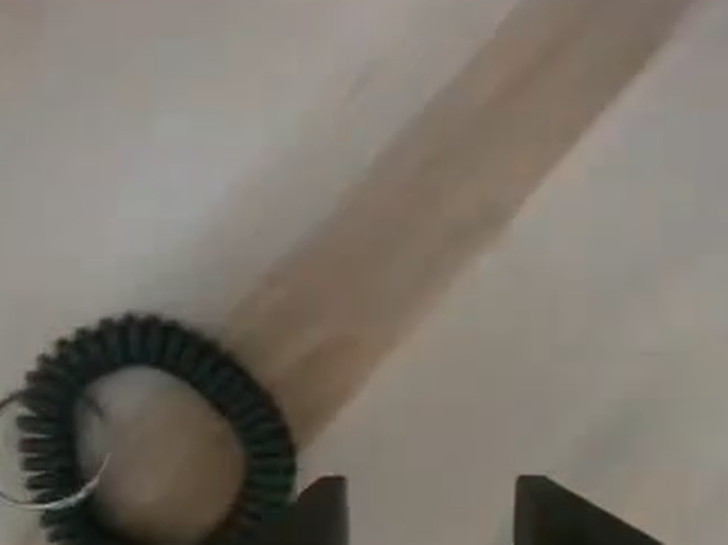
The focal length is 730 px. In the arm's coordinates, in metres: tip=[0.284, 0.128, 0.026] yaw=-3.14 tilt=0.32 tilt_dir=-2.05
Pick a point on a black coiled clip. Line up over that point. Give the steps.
Black coiled clip: at (138, 467)
Going straight down, the gripper lands at: (392, 457)
Error right in the picture ≈ -0.051 m
Error up in the picture ≈ 0.000 m
Picture right, in the arm's axes = (cos(yaw), sin(yaw)) = (cos(-3.14), sin(-3.14)) = (-1.000, -0.002)
Picture up, in the arm's axes = (-sin(yaw), cos(yaw)) = (0.002, -1.000)
Move = error right × picture right + error up × picture up = -0.051 × (-1.000, -0.002) + 0.000 × (0.002, -1.000) = (0.051, 0.000) m
New position = tip + move = (0.284, 0.128) + (0.051, 0.000) = (0.335, 0.128) m
Length of the move = √(0.051² + 0.000²) = 0.051 m
Lined up to begin with (within 0.02 m)? 0.051 ≥ 0.02, so no
